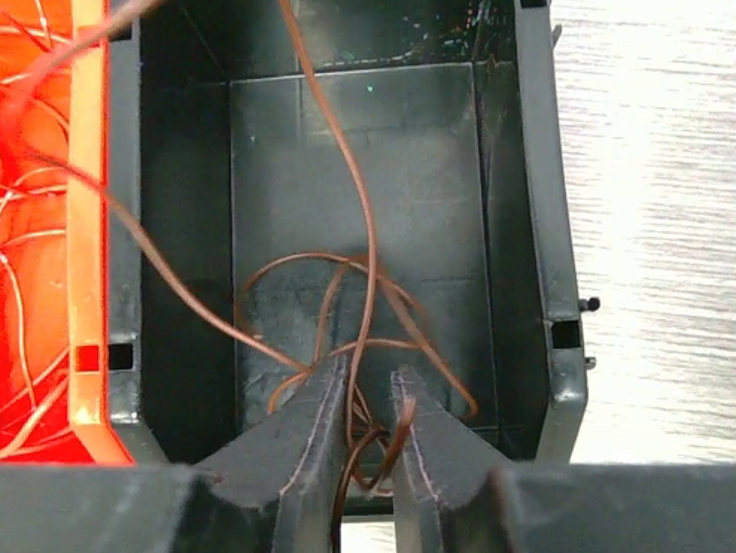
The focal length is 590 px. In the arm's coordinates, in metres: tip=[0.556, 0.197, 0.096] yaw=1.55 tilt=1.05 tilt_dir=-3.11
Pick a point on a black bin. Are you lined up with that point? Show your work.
Black bin: at (428, 39)
Where the gripper would land, going straight down: (383, 383)
Error right in the picture ≈ 0.017 m
Error up in the picture ≈ 0.124 m
Picture right, in the arm's axes = (cos(yaw), sin(yaw)) = (cos(1.55), sin(1.55)) = (0.021, 1.000)
Picture up, in the arm's axes = (-sin(yaw), cos(yaw)) = (-1.000, 0.021)
Move = error right · picture right + error up · picture up = 0.017 · (0.021, 1.000) + 0.124 · (-1.000, 0.021) = (-0.124, 0.020) m
Goal = tip + move = (0.556, 0.197) + (-0.124, 0.020) = (0.432, 0.217) m
Length of the move = √((-0.124)² + 0.020²) = 0.126 m
Lined up (within 0.02 m)? 0.126 ≥ 0.02, so no
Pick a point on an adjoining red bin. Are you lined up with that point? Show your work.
Adjoining red bin: at (32, 330)
Where the gripper would land, going straight down: (383, 383)
Error right in the picture ≈ -0.139 m
Error up in the picture ≈ 0.019 m
Picture right, in the arm's axes = (cos(yaw), sin(yaw)) = (cos(1.55), sin(1.55)) = (0.021, 1.000)
Picture up, in the arm's axes = (-sin(yaw), cos(yaw)) = (-1.000, 0.021)
Move = error right · picture right + error up · picture up = -0.139 · (0.021, 1.000) + 0.019 · (-1.000, 0.021) = (-0.022, -0.139) m
Goal = tip + move = (0.556, 0.197) + (-0.022, -0.139) = (0.534, 0.058) m
Length of the move = √((-0.022)² + (-0.139)²) = 0.141 m
Lined up (within 0.02 m)? 0.141 ≥ 0.02, so no
